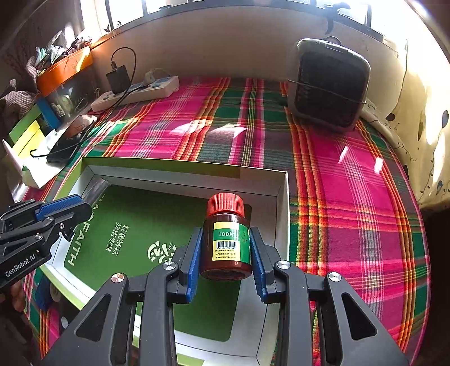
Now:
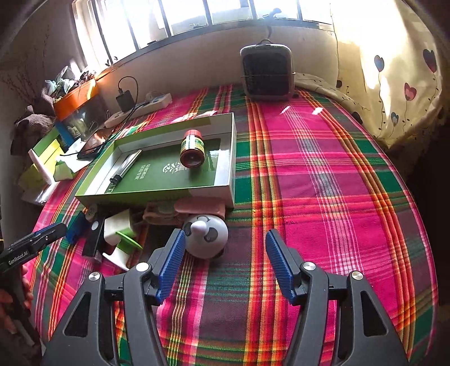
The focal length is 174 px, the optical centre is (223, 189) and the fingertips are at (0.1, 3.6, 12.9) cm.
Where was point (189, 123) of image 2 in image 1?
[207, 166]
